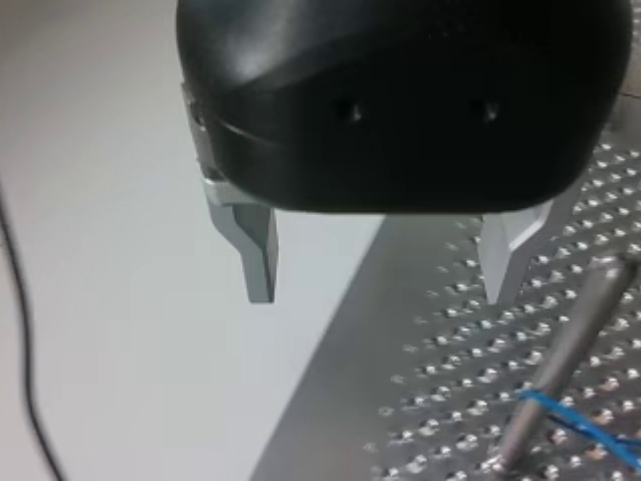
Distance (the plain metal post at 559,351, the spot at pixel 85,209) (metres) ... 0.320
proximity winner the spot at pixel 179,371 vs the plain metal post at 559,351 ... plain metal post at 559,351
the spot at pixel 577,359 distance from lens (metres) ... 0.212
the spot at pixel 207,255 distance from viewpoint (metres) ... 0.384
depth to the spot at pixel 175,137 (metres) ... 0.457
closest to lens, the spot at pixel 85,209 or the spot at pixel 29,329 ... spot at pixel 29,329
